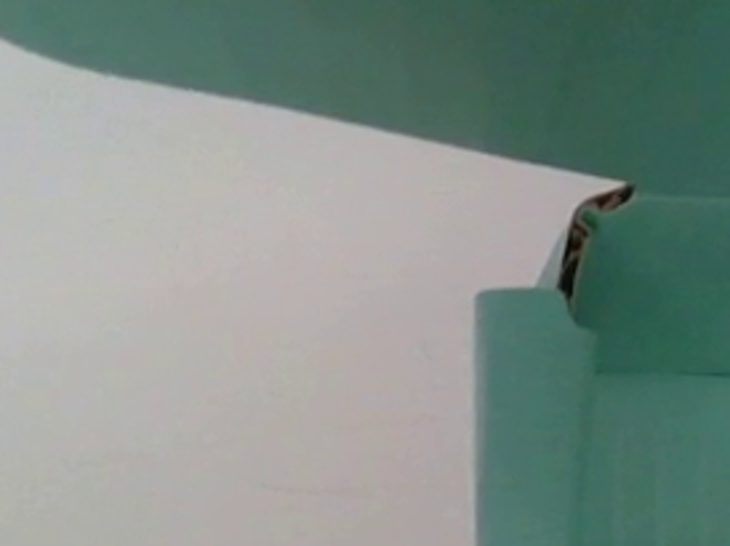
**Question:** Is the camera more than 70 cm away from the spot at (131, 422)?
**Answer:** no

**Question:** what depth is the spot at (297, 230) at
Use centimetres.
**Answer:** 33.2 cm

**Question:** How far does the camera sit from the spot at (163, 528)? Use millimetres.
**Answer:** 283 mm

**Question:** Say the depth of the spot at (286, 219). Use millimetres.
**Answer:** 335 mm

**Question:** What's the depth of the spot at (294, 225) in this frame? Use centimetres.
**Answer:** 33.3 cm

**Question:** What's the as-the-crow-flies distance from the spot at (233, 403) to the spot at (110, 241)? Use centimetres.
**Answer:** 7.5 cm

